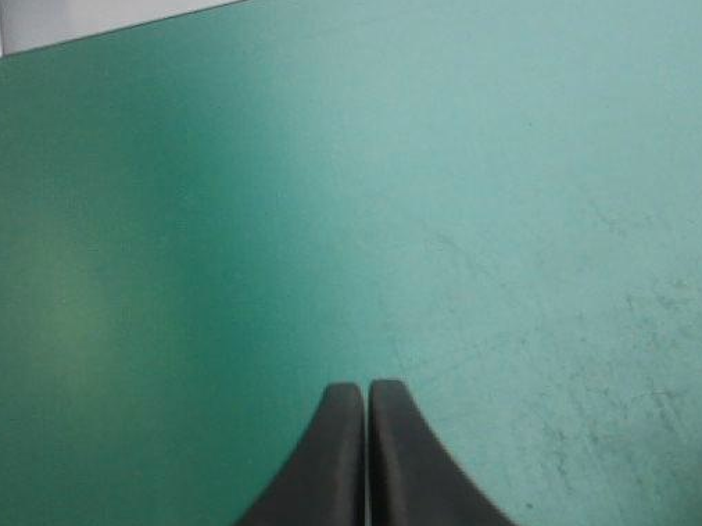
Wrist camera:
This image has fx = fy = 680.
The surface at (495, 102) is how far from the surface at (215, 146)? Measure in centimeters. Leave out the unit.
20.4
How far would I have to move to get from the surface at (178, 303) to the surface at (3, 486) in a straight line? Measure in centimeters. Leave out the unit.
14.4
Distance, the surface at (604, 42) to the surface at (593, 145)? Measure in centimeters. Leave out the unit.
9.1
